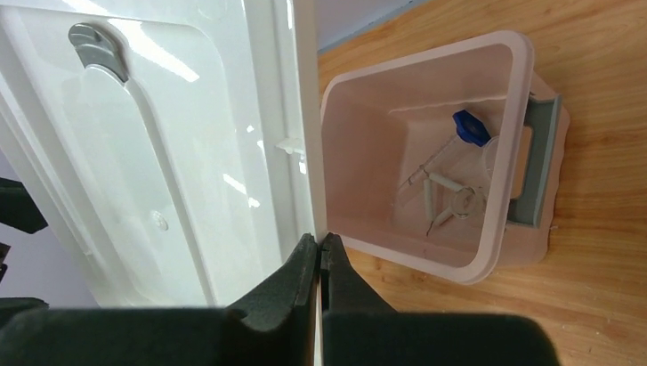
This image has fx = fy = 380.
Input: Camera-wise, the spot at pixel (488, 214) or the spot at pixel (244, 307), which is closer?
a) the spot at pixel (488, 214)
b) the spot at pixel (244, 307)
Output: b
Input: Quick one: the spot at pixel (416, 47) nearer the lens than the spot at pixel (182, 169)?
a) No
b) Yes
Output: a
Input: How far away does the spot at pixel (550, 12) sit from the point where this was shot?
a) 81 centimetres
b) 44 centimetres
Output: b
Input: What's the distance from my viewpoint to the spot at pixel (644, 352)?
a) 30 centimetres
b) 10 centimetres
c) 18 centimetres
Output: a
Input: Work out how far the spot at pixel (636, 287) is from the camera's viewpoint.
a) 5 centimetres
b) 17 centimetres
c) 9 centimetres
d) 32 centimetres
Output: d
